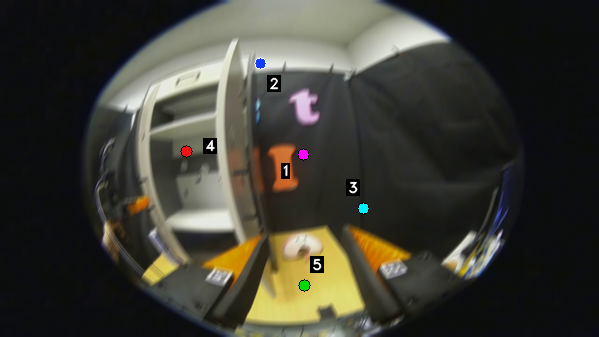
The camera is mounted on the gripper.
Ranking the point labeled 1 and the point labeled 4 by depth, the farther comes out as the point labeled 1.
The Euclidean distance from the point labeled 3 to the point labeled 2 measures 1621 mm.
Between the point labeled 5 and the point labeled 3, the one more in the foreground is the point labeled 5.
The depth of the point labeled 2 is 893 mm.
